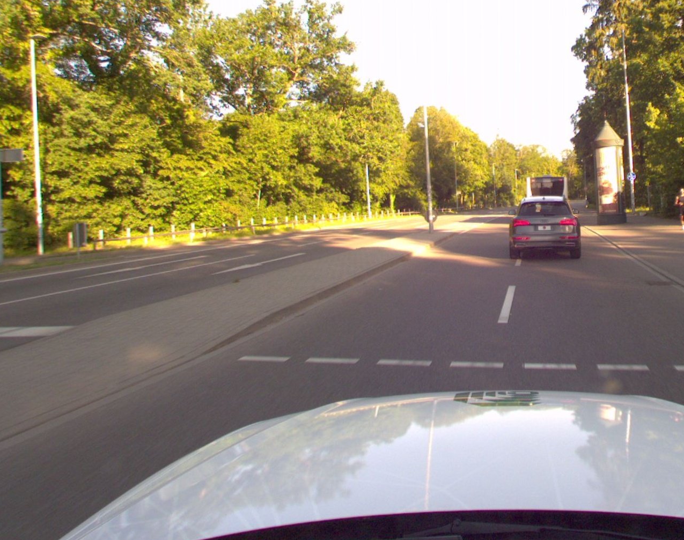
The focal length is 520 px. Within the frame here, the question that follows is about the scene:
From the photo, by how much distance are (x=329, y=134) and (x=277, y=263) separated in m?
35.0

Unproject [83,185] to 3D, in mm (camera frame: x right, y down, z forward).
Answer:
(-13289, -4743, 32691)

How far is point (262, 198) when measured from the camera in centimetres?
4926

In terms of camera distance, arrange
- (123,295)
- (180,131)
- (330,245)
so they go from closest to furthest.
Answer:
(123,295) → (330,245) → (180,131)

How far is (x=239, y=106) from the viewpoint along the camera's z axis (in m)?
56.8

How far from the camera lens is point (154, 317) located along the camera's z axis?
26.4 ft

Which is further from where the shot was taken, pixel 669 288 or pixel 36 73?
pixel 36 73

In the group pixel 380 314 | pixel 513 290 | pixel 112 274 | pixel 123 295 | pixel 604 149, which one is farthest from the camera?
pixel 604 149

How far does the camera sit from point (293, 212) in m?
50.1

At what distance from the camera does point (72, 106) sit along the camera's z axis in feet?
99.6

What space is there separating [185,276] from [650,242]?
13.2m

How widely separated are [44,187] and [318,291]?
26.7 m

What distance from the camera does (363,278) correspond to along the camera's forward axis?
11.1 m

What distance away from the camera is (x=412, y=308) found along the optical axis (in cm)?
788

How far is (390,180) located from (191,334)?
59141 millimetres

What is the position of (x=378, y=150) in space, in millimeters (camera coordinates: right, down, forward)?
(3560, -11390, 50652)

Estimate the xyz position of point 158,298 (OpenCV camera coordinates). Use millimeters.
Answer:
(-3076, 434, 10755)

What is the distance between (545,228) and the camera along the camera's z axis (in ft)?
38.8

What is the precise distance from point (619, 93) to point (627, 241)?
29873 millimetres

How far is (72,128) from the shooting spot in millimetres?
31546

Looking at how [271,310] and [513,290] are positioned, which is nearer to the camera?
[271,310]

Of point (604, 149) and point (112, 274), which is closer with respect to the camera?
point (112, 274)

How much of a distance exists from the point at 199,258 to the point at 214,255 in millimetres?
783
